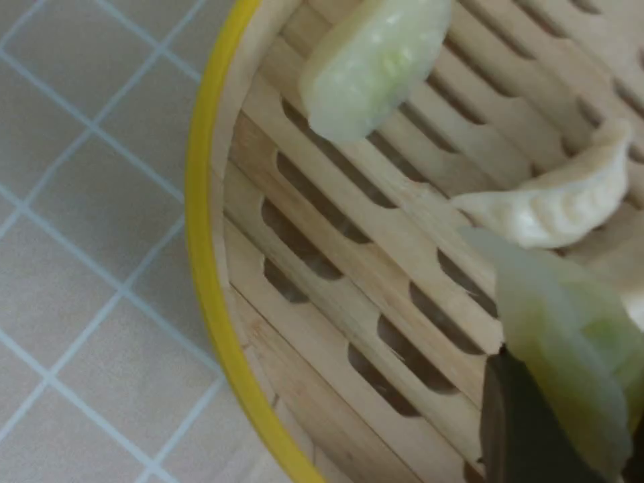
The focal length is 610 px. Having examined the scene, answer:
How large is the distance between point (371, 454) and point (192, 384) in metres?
0.072

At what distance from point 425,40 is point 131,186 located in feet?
0.392

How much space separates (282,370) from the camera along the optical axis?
0.193 metres

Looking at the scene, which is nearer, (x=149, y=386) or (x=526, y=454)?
(x=526, y=454)

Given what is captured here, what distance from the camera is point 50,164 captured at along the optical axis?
0.770ft

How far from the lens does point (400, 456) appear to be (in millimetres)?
188

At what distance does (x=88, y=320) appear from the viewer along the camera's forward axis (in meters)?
0.226

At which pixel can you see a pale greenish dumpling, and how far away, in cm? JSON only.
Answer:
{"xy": [570, 363], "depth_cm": 10.0}

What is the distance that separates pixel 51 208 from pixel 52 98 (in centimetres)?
4.3

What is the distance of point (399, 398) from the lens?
192 mm

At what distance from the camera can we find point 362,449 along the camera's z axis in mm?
189

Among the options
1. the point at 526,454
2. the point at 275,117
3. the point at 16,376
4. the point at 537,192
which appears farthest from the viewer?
the point at 16,376

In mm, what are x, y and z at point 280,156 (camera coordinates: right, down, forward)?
(-14, -28, 202)

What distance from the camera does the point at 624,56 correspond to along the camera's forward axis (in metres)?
0.207

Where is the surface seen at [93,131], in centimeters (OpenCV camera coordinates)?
(-8.7, -4.2, 23.6)

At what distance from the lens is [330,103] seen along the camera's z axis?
0.621 feet

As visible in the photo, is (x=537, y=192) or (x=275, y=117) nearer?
(x=537, y=192)

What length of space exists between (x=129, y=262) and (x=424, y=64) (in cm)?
12.8
